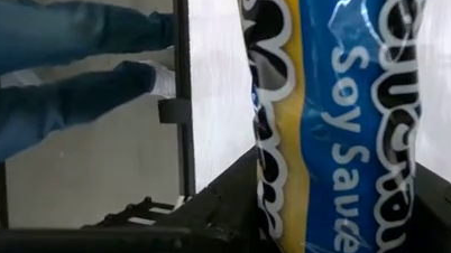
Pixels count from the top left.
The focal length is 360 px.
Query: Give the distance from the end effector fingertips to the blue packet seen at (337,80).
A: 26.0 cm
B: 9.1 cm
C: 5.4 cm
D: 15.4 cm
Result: C
